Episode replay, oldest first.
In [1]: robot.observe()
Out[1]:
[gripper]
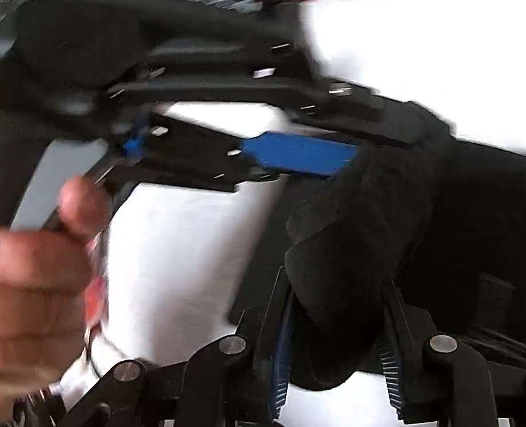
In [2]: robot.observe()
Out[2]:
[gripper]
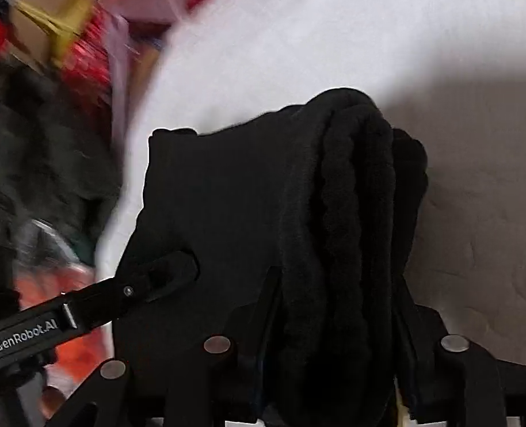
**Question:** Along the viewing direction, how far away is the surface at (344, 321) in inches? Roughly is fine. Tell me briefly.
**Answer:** Roughly 4 inches.

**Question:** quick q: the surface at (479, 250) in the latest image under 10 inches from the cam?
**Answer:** Yes

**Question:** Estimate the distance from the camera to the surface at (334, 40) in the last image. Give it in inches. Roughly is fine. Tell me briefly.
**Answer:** Approximately 8 inches.

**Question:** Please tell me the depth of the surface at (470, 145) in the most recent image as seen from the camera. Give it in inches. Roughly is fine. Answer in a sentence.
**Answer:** It's about 5 inches away.

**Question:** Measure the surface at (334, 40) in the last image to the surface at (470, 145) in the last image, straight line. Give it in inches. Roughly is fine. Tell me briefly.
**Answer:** approx 5 inches

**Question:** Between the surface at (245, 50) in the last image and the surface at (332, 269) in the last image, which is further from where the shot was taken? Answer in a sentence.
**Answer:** The surface at (245, 50) in the last image is the more distant one.

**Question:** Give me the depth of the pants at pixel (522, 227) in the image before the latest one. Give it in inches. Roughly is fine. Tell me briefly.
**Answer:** Roughly 6 inches.

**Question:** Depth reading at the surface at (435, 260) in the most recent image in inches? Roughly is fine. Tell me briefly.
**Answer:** Somewhere near 5 inches.

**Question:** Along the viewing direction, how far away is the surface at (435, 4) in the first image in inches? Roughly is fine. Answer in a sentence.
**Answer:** Its depth is about 11 inches.

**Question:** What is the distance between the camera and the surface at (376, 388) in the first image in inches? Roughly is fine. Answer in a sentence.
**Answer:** I'd say 7 inches.

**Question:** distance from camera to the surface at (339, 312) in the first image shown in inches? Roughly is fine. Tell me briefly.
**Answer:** About 4 inches.

